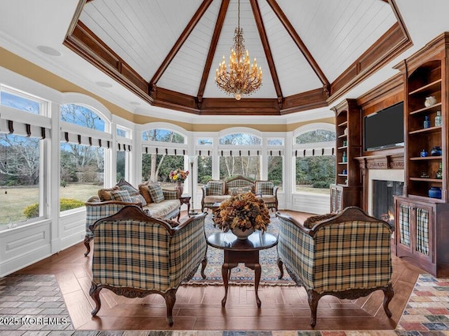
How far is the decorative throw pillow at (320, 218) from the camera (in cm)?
219.9
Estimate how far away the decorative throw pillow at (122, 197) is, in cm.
412.5
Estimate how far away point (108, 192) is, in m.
3.956
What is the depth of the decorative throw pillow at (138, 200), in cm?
481.2
